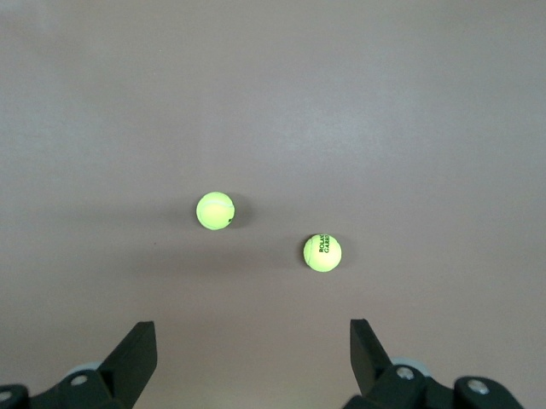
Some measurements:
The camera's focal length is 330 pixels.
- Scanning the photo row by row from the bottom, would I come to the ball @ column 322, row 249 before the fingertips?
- No.
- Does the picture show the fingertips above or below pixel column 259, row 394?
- The fingertips appear above pixel column 259, row 394 in the picture.
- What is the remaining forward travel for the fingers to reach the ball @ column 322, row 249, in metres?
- 0.411 metres or so.
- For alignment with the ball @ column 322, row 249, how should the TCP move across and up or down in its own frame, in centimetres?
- The in-plane displacement from the gripper axis to the ball @ column 322, row 249 amounts to 9.9 centimetres to the right and 6.5 centimetres down.
